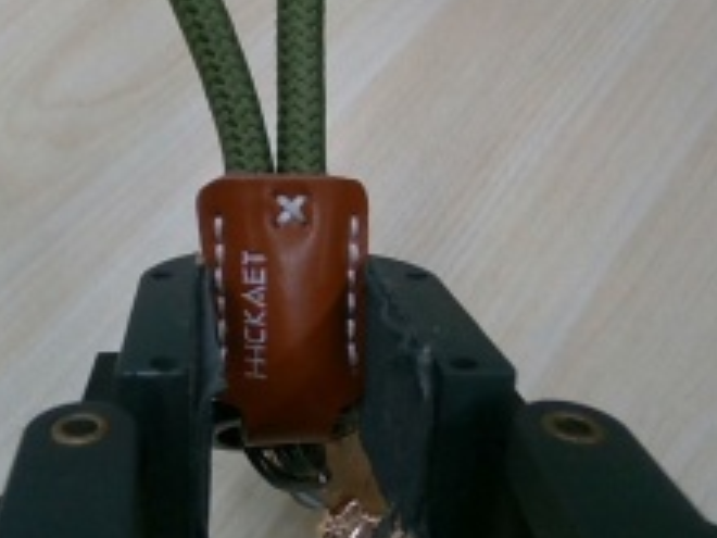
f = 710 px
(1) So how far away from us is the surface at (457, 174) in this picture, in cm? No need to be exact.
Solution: 20 cm
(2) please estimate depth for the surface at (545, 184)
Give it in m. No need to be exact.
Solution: 0.20 m
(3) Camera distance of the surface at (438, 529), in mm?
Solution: 79 mm
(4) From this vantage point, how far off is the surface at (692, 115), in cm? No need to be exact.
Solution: 22 cm
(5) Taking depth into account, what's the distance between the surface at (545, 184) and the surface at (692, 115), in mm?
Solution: 50 mm
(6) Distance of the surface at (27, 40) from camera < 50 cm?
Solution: yes
